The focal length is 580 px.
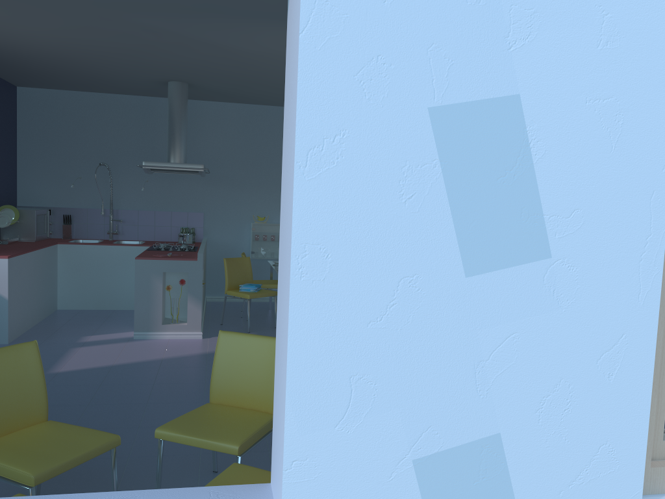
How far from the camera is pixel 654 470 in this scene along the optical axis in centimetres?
127

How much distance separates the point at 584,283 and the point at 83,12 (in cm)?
379

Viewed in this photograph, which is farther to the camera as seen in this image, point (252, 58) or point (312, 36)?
point (252, 58)

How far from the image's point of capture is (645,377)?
3.87 ft

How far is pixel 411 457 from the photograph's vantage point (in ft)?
3.59

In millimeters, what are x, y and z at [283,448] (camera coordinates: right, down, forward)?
(-89, 362, 1049)

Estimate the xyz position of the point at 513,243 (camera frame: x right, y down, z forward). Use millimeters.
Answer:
(344, -12, 1096)

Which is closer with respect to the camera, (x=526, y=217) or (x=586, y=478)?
(x=526, y=217)

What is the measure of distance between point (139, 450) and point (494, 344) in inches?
96.4

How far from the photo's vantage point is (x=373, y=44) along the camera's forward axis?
1011 mm

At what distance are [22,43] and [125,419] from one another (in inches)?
127

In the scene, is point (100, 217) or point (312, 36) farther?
point (100, 217)

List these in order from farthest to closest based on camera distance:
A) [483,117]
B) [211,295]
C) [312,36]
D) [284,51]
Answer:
1. [211,295]
2. [284,51]
3. [483,117]
4. [312,36]

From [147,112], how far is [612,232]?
263 inches

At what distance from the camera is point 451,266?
1077mm

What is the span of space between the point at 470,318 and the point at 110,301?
6.12 meters

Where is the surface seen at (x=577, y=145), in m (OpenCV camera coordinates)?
(0.47, -0.20, 1.10)

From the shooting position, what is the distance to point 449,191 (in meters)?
1.06

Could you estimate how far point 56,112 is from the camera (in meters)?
6.79

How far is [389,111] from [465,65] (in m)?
0.17

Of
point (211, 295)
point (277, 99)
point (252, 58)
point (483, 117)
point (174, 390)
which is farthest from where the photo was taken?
point (211, 295)

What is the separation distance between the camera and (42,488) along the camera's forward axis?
8.41 feet

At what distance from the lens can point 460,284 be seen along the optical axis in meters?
1.08
